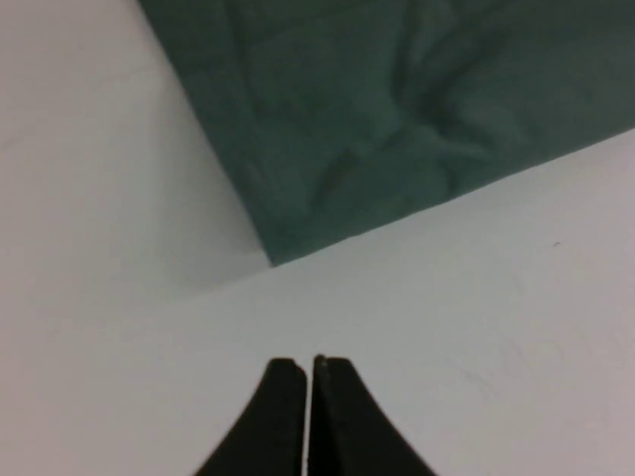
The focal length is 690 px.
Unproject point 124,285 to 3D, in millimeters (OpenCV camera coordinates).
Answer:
(-98, 24, 347)

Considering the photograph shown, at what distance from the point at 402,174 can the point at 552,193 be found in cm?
8.2

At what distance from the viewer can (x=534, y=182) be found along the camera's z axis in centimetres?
36.6

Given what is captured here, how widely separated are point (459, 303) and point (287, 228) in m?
0.10

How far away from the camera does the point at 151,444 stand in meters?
0.34

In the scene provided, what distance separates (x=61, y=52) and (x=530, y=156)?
24.8 cm

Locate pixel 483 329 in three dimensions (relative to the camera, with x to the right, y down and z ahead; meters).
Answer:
(0.085, 0.047, 0.358)

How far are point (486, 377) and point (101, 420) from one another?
195 millimetres

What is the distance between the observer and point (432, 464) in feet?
1.14

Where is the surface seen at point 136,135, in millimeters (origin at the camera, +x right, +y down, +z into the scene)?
(-94, -53, 354)

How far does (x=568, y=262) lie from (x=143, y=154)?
8.96 inches

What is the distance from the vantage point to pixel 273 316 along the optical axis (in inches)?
13.82

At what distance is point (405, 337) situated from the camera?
13.96 inches

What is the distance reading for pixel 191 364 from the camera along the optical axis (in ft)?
1.14

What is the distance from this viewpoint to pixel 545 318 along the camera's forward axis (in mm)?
361

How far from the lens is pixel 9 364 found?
34.1 cm

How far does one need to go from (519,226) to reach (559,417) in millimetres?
99

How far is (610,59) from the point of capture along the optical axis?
34.8 cm
